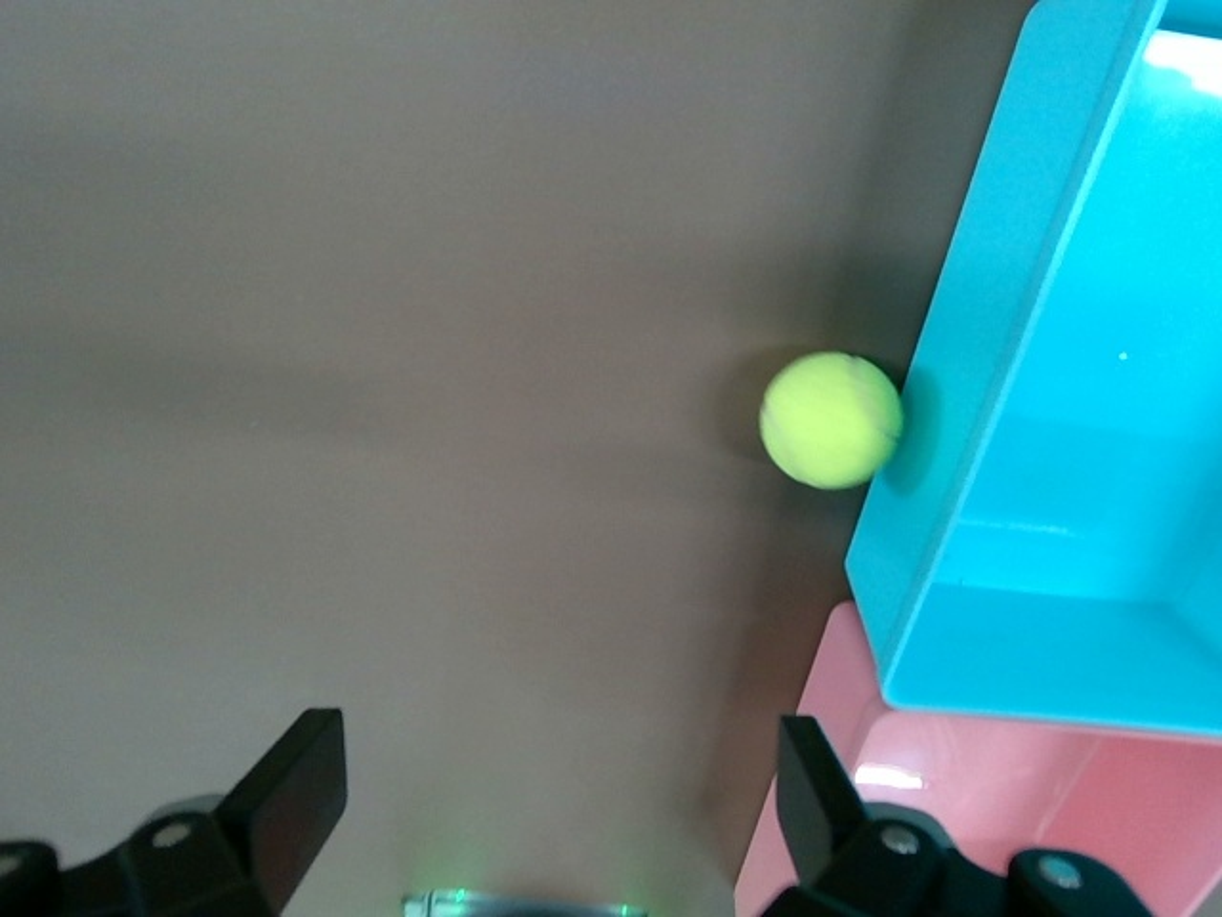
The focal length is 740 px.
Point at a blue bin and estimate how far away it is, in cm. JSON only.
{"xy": [1037, 549], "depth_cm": 44.4}
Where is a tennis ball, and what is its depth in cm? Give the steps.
Pixel: (829, 415)
Edges: (781, 468), (879, 369)
Size in pixels = √((879 - 781)² + (468 - 369)²) = 139 px
True size ≈ 6.9 cm
Distance from the camera = focal length · true size / size in pixels = 740 · 6.9 / 139 = 36.7 cm
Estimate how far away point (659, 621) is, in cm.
46.4
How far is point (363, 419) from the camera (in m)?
0.396
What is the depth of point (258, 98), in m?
0.324
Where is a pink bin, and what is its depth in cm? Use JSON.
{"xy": [1007, 784], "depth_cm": 53.5}
